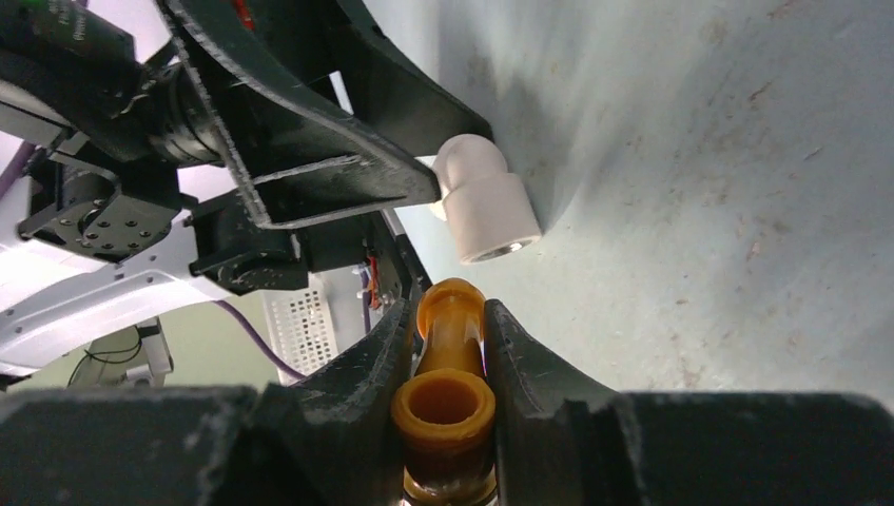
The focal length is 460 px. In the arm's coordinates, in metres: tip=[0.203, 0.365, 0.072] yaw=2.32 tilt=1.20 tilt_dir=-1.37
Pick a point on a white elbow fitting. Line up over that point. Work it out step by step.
White elbow fitting: pixel (488, 213)
Where the gripper would land: (453, 307)
Offset right in the picture ≈ -0.040 m (measured in the arm's xy plane; from this camera angle, the point appears right of the landing spot)
Offset up in the picture ≈ 0.017 m
Picture right, in the arm's axes = (cos(yaw), sin(yaw)) = (cos(2.32), sin(2.32)) = (-0.681, 0.732)
Picture up, in the arm's axes = (-sin(yaw), cos(yaw)) = (-0.732, -0.681)
Move = offset right × picture right + offset up × picture up = -0.040 × (-0.681, 0.732) + 0.017 × (-0.732, -0.681) = (0.015, -0.041) m
Target = tip + move = (0.203, 0.365) + (0.015, -0.041) = (0.218, 0.324) m
Length of the move = √(0.015² + (-0.041)²) = 0.044 m
Lined up before the move (within 0.02 m)? 0.044 ≥ 0.02, so no
